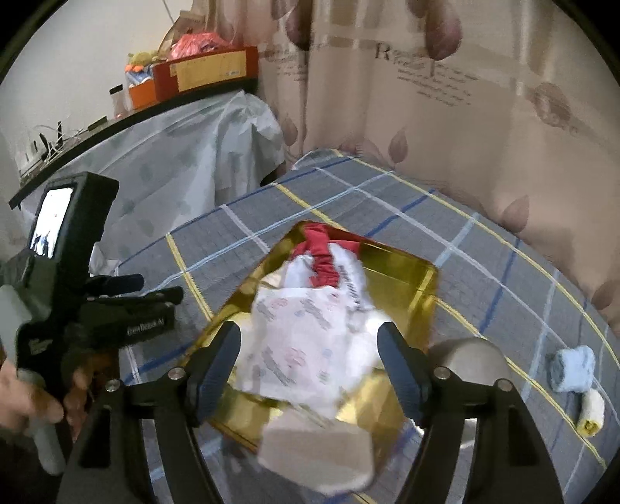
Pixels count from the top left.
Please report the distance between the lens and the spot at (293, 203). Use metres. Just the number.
0.394
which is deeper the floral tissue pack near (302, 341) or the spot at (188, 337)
spot at (188, 337)
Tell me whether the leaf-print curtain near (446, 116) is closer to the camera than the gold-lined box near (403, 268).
no
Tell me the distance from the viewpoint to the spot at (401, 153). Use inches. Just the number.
17.9
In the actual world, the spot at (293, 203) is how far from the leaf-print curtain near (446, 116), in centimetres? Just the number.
33.3
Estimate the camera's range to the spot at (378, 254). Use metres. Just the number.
0.268
